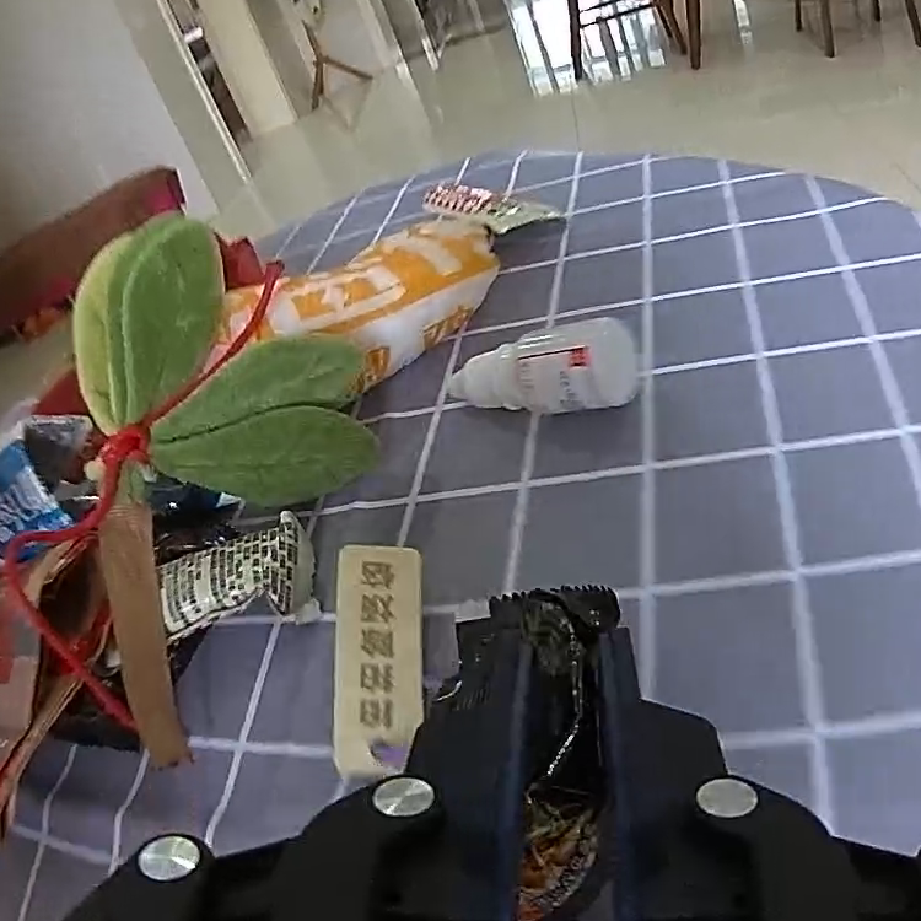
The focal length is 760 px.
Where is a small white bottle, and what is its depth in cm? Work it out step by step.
Pixel: (570, 367)
Edge pixels: (538, 332), (547, 413)
Size in the image = sqrt((547 - 538)**2 + (413 - 332)**2) = 81 px
Real size ~ 2.2 cm
Depth = focal length * real size / size in the image = 760 * 2.2 / 81 = 20.6 cm
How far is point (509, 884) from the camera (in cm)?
6.6
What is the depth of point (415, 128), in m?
2.798
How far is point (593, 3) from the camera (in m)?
2.824
